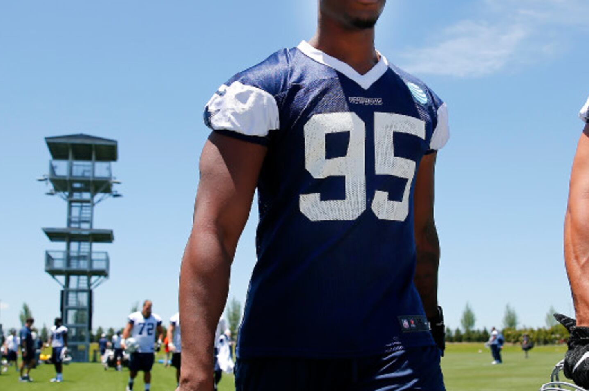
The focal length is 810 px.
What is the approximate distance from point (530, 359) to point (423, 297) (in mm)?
37616

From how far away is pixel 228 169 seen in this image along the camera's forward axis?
261 cm

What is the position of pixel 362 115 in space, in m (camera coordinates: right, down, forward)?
(0.23, -0.26, 2.71)

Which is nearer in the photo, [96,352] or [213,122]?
[213,122]

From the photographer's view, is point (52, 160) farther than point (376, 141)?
Yes

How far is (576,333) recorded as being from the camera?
261 centimetres

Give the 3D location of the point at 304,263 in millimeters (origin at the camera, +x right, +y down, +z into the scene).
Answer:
(33, 218, 2594)

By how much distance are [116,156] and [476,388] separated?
59743 mm

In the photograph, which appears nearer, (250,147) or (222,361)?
(250,147)

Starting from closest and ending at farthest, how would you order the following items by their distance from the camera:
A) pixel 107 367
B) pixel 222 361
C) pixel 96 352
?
pixel 222 361 → pixel 107 367 → pixel 96 352

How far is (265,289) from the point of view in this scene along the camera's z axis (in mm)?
2661

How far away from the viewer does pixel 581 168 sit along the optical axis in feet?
9.44

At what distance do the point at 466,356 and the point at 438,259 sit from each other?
158ft

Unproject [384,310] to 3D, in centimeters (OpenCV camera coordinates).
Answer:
(29, 37, 257)

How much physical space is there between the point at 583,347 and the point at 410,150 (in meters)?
0.87

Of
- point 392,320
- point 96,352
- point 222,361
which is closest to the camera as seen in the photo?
point 392,320

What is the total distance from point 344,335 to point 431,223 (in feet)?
2.71

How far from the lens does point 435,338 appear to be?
3024mm

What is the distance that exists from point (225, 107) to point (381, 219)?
62 cm

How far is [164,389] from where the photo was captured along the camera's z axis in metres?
21.7

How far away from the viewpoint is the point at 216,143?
2.63 m

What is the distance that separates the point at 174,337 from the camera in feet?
50.7

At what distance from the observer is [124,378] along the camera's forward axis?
29.4 metres
